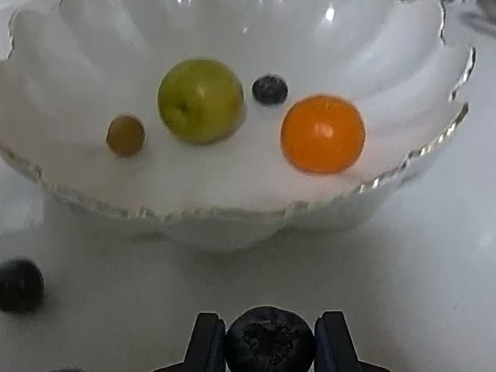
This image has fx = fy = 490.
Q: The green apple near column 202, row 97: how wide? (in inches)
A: 1.9
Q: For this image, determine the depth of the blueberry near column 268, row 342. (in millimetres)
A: 112
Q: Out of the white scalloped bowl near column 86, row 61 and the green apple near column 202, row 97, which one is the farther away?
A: white scalloped bowl
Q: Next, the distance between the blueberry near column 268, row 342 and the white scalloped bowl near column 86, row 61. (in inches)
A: 10.9
